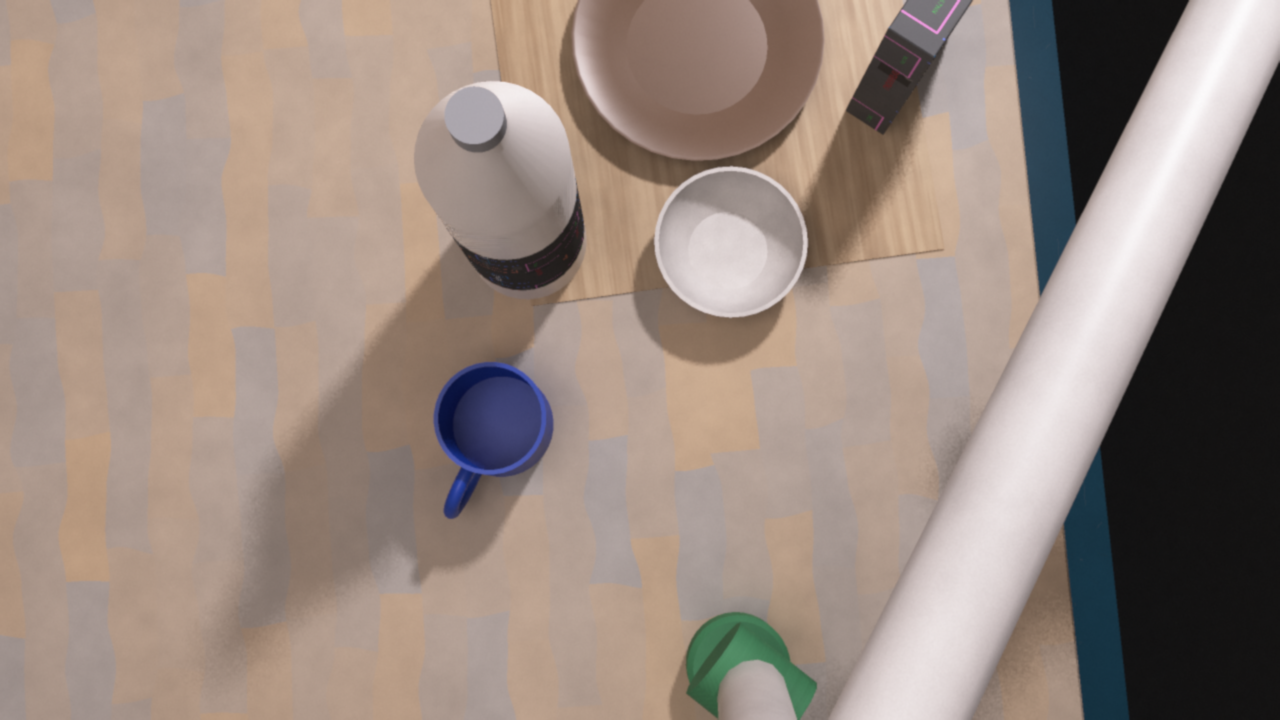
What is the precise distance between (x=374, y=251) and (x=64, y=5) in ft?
1.003

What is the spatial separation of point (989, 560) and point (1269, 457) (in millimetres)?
889

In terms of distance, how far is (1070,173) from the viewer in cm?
166.5

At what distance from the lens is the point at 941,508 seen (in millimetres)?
453

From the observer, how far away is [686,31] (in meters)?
0.972

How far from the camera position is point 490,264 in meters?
0.824

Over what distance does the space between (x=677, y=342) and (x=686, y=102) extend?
180 mm

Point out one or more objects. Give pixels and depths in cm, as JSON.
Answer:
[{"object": "bowl", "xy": [731, 241], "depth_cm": 95.4}, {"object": "bottle", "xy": [504, 186], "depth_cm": 69.3}]

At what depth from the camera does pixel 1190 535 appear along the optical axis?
137.5cm

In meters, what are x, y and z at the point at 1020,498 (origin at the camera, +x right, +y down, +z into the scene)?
(0.130, 0.047, 0.441)

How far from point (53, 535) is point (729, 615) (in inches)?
19.35

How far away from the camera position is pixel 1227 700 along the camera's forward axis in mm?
1313

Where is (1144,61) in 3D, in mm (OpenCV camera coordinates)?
(551, -326, 1411)

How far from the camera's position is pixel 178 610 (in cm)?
93.0

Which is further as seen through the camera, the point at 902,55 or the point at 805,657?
the point at 805,657

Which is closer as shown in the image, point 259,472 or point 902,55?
point 902,55

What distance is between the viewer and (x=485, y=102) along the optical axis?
2.133ft
